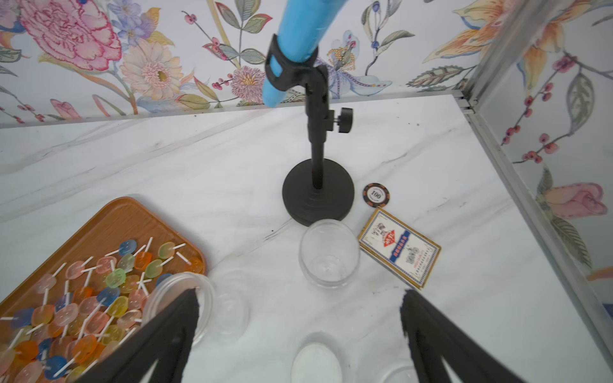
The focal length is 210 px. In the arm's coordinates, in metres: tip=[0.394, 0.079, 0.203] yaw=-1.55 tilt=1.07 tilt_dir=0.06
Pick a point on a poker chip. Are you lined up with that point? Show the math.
Poker chip: at (375, 193)
Going straight down, the gripper lands at: (313, 329)
Offset right in the image ≈ 0.100 m
Offset up in the image ≈ 0.165 m
Image right, in the arm's axes = (cos(yaw), sin(yaw)) = (cos(-1.55), sin(-1.55)) = (0.021, -1.000)
Image up, in the arm's axes = (-sin(yaw), cos(yaw)) = (1.000, 0.021)
Move = offset right × image right + offset up × image up = 0.100 × (0.021, -1.000) + 0.165 × (1.000, 0.021) = (0.167, -0.097) m
New position = tip + move = (0.394, 0.079) + (0.167, -0.097) = (0.561, -0.018) m
Length of the move = √(0.167² + (-0.097)²) = 0.193 m
Lined up (within 0.02 m)? 0.193 ≥ 0.02, so no
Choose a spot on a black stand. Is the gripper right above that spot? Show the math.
Black stand: at (318, 185)
Going straight down, the gripper lands at: (313, 329)
Offset right in the image ≈ 0.012 m
Offset up in the image ≈ 0.164 m
Image right, in the arm's axes = (cos(yaw), sin(yaw)) = (cos(-1.55), sin(-1.55)) = (0.021, -1.000)
Image up, in the arm's axes = (-sin(yaw), cos(yaw)) = (1.000, 0.021)
Move = offset right × image right + offset up × image up = 0.012 × (0.021, -1.000) + 0.164 × (1.000, 0.021) = (0.164, -0.009) m
New position = tip + move = (0.394, 0.079) + (0.164, -0.009) = (0.558, 0.070) m
Length of the move = √(0.164² + (-0.009)²) = 0.164 m
Lined up (within 0.02 m)? 0.164 ≥ 0.02, so no
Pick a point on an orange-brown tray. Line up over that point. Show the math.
Orange-brown tray: at (124, 221)
Going straight down, the gripper lands at: (313, 329)
Offset right in the image ≈ -0.294 m
Offset up in the image ≈ 0.134 m
Image right, in the arm's axes = (cos(yaw), sin(yaw)) = (cos(-1.55), sin(-1.55)) = (0.021, -1.000)
Image up, in the arm's axes = (-sin(yaw), cos(yaw)) = (1.000, 0.021)
Move = offset right × image right + offset up × image up = -0.294 × (0.021, -1.000) + 0.134 × (1.000, 0.021) = (0.128, 0.297) m
New position = tip + move = (0.394, 0.079) + (0.128, 0.297) = (0.522, 0.376) m
Length of the move = √(0.128² + 0.297²) = 0.323 m
Lined up already (within 0.02 m)? 0.323 ≥ 0.02, so no
